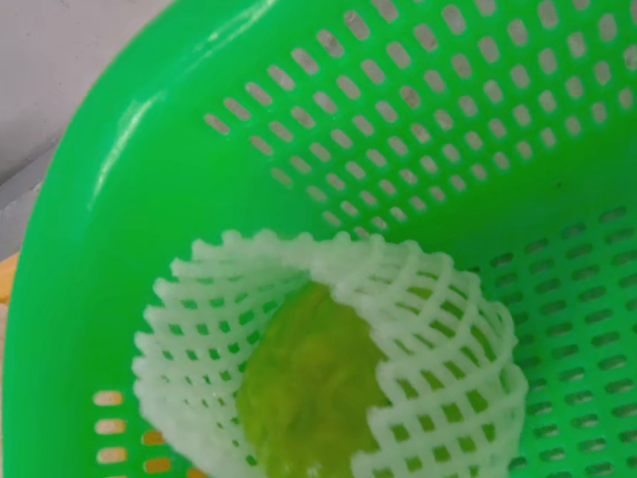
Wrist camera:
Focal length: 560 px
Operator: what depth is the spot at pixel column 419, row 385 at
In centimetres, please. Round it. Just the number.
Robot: 12
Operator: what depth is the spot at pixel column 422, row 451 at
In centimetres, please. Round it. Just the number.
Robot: 11
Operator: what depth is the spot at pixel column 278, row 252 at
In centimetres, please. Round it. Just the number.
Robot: 13
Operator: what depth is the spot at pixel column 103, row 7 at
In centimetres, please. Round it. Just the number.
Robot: 30
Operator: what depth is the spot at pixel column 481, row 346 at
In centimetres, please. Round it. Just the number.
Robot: 13
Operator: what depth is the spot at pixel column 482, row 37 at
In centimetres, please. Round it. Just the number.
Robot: 13
